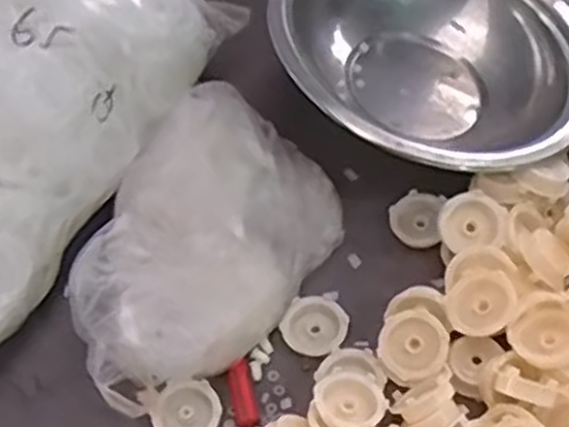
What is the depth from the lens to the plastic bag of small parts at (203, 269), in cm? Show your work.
Edges: (294, 144), (102, 396)
Real size parallel to the image plane ≈ 26.9 cm
Size in pixels = √((294 − 102)² + (396 − 144)²) = 317 px
Focal length ≈ 780 px
Depth = focal length × real size ÷ size in pixels = 780 × 26.9 ÷ 317 = 66.2 cm
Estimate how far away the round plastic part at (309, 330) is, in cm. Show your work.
Edges: (278, 326), (348, 326)
Real size parallel to the image plane ≈ 5.9 cm
Size in pixels = 348 − 278 = 70 px
Depth = focal length × real size ÷ size in pixels = 780 × 5.9 ÷ 70 = 65.7 cm
